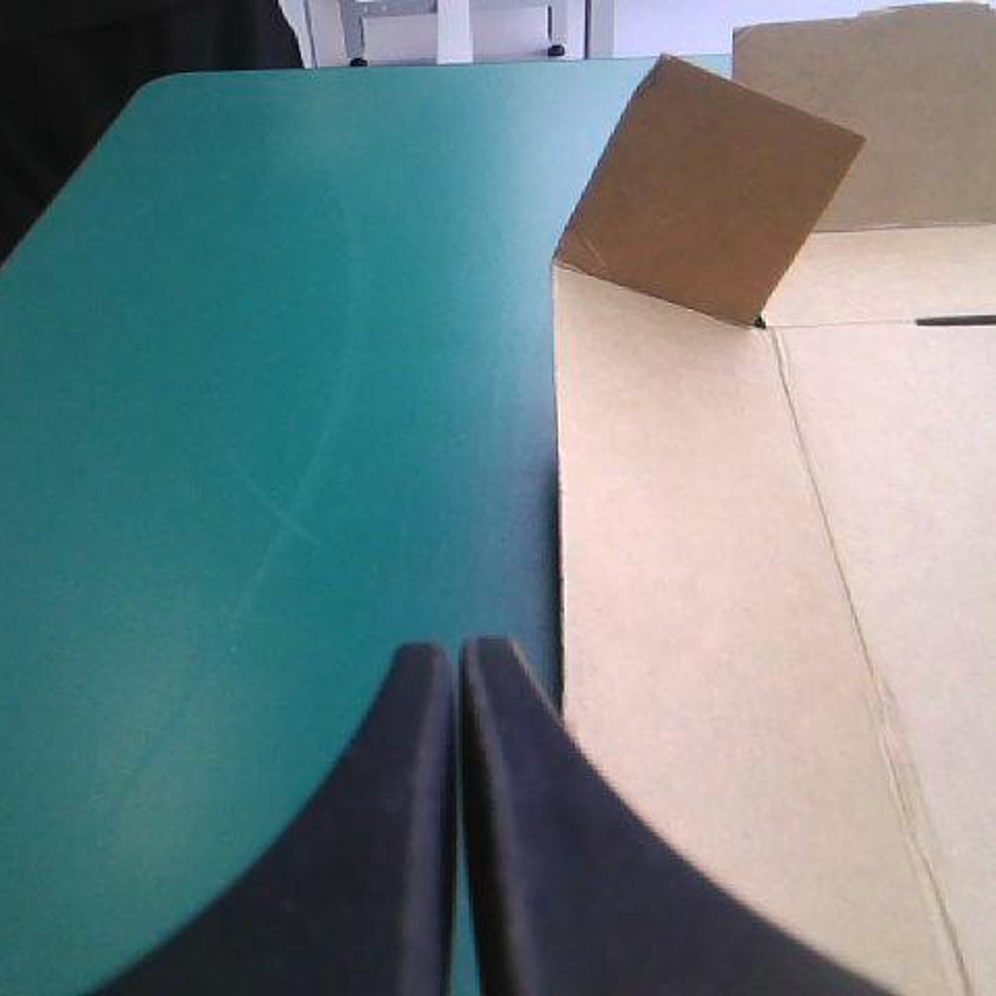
[INFO] the box seen at (837,509) side relative to gripper (left/right): right
[INFO] approach-axis distance from fingertips to the box seen at (837,509) (millimetres): 185
